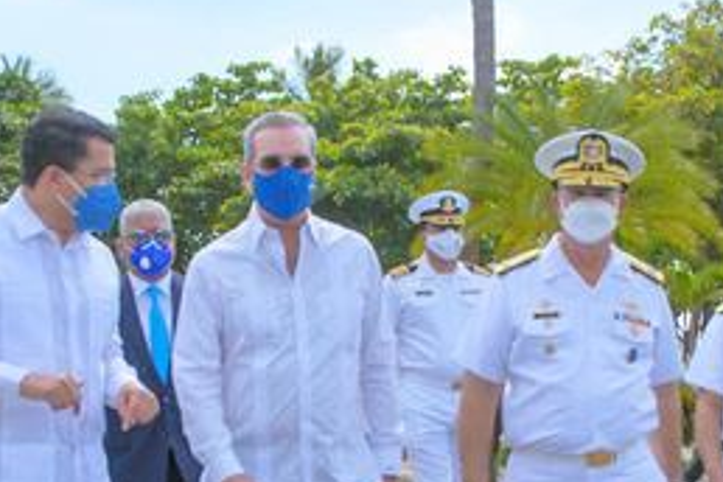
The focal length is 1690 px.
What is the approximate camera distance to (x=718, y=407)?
6.24 meters

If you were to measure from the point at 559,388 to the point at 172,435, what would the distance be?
170cm

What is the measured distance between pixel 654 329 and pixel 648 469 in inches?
17.8

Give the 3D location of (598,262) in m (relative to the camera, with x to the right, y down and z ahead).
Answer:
(0.73, 0.07, 5.23)

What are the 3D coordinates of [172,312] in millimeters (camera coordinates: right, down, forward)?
(-729, 276, 6523)

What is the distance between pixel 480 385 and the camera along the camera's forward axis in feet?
17.2

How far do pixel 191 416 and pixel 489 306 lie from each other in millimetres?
1063

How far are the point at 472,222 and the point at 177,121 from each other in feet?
103

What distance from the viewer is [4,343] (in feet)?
14.8

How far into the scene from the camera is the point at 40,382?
14.0ft

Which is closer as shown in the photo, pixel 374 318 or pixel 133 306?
pixel 374 318

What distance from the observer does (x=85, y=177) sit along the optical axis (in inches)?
183

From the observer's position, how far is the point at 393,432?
16.3ft

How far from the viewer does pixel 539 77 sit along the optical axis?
43232mm

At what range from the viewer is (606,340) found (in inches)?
202

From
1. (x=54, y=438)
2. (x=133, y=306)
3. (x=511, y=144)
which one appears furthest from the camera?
(x=511, y=144)

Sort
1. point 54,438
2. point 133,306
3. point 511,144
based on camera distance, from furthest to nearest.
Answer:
point 511,144 > point 133,306 > point 54,438

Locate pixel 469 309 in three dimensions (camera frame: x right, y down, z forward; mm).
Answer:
(538, 343, 8435)

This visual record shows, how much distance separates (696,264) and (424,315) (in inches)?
758

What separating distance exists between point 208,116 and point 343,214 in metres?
8.53

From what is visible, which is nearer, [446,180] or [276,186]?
[276,186]

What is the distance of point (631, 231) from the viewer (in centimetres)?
2007

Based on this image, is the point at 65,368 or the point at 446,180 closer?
the point at 65,368
